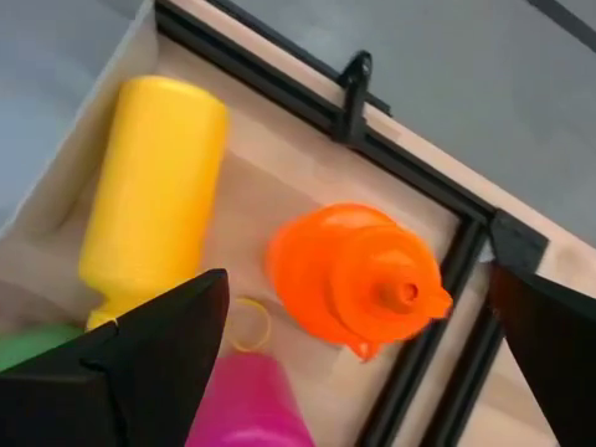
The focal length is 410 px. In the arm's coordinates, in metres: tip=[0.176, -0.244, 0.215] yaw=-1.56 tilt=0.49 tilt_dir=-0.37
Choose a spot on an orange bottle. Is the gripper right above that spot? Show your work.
Orange bottle: at (352, 266)
Where the gripper would land: (336, 281)
Offset right in the image ≈ 0.005 m
Offset up in the image ≈ 0.006 m
Image right, in the arm's axes = (cos(yaw), sin(yaw)) = (cos(-1.56), sin(-1.56)) = (0.011, -1.000)
Image up, in the arm's axes = (-sin(yaw), cos(yaw)) = (1.000, 0.011)
Move = offset right · image right + offset up · image up = 0.005 · (0.011, -1.000) + 0.006 · (1.000, 0.011) = (0.006, -0.005) m
Target = tip + move = (0.176, -0.244) + (0.006, -0.005) = (0.182, -0.249) m
Distance to move = √(0.006² + (-0.005)²) = 0.008 m
Lined up (within 0.02 m)? 0.008 < 0.02, so yes
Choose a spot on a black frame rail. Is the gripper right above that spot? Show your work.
Black frame rail: at (487, 224)
Where the gripper would land: (336, 281)
Offset right in the image ≈ 0.168 m
Offset up in the image ≈ 0.040 m
Image right, in the arm's axes = (cos(yaw), sin(yaw)) = (cos(-1.56), sin(-1.56)) = (0.011, -1.000)
Image up, in the arm's axes = (-sin(yaw), cos(yaw)) = (1.000, 0.011)
Move = offset right · image right + offset up · image up = 0.168 · (0.011, -1.000) + 0.040 · (1.000, 0.011) = (0.042, -0.168) m
Target = tip + move = (0.176, -0.244) + (0.042, -0.168) = (0.218, -0.412) m
Distance to move = √(0.042² + (-0.168)²) = 0.173 m
Lined up (within 0.02 m)? 0.173 ≥ 0.02, so no
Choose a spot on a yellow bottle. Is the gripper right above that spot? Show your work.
Yellow bottle: at (155, 190)
Where the gripper would land: (336, 281)
Offset right in the image ≈ -0.090 m
Offset up in the image ≈ 0.049 m
Image right, in the arm's axes = (cos(yaw), sin(yaw)) = (cos(-1.56), sin(-1.56)) = (0.011, -1.000)
Image up, in the arm's axes = (-sin(yaw), cos(yaw)) = (1.000, 0.011)
Move = offset right · image right + offset up · image up = -0.090 · (0.011, -1.000) + 0.049 · (1.000, 0.011) = (0.048, 0.091) m
Target = tip + move = (0.176, -0.244) + (0.048, 0.091) = (0.224, -0.153) m
Distance to move = √(0.048² + 0.091²) = 0.103 m
Lined up (within 0.02 m)? 0.103 ≥ 0.02, so no
